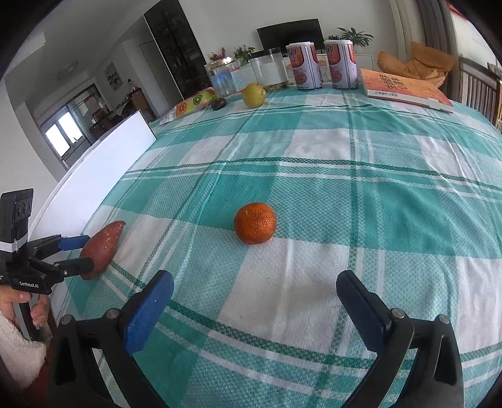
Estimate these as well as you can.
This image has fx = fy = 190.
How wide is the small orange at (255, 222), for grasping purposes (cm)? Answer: 3.1 centimetres.
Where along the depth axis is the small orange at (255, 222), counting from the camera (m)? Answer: 0.134 metres.
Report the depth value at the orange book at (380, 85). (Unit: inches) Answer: 10.0 inches.
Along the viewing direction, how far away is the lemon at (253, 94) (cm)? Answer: 32.8 centimetres.
